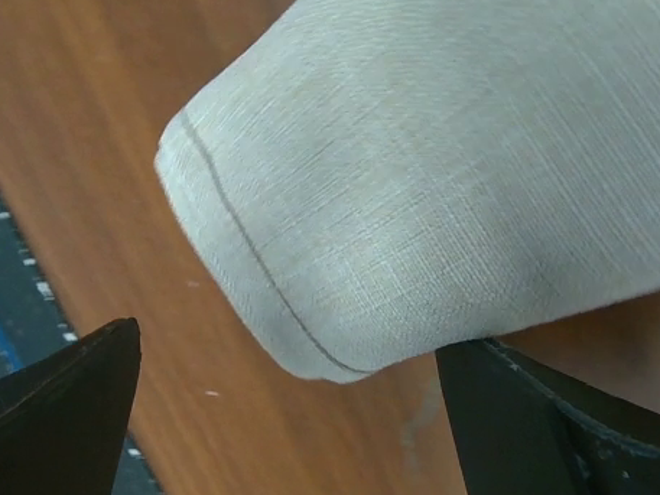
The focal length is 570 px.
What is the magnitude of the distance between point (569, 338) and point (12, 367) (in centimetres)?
27.1

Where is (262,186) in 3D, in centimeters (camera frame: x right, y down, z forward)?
(-1.5, -1.4, 12.8)

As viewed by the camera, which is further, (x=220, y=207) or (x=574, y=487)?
(x=220, y=207)

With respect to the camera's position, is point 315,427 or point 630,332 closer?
point 630,332

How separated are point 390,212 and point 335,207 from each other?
1.2cm

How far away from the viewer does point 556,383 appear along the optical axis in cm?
10.0

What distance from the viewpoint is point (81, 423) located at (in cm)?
10.4

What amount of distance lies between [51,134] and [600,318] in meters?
0.184

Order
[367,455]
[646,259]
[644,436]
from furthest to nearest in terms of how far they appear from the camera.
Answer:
[367,455], [646,259], [644,436]

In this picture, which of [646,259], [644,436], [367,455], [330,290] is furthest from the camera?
[367,455]

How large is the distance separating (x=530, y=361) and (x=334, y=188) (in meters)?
0.052

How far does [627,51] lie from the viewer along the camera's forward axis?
0.296ft

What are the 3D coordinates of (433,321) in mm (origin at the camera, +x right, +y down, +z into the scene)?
(22, 16, 124)

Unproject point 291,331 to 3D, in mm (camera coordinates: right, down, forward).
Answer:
(-10, 21, 142)

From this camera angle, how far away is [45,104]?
0.194m

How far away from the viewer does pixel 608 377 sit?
0.453ft

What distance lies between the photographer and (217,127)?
0.130 meters

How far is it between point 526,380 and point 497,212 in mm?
31

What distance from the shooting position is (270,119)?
122mm

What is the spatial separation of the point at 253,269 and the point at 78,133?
3.83 inches

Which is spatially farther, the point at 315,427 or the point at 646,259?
the point at 315,427

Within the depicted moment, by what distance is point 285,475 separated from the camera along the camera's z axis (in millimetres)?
217

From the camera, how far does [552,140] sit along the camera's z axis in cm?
10.0
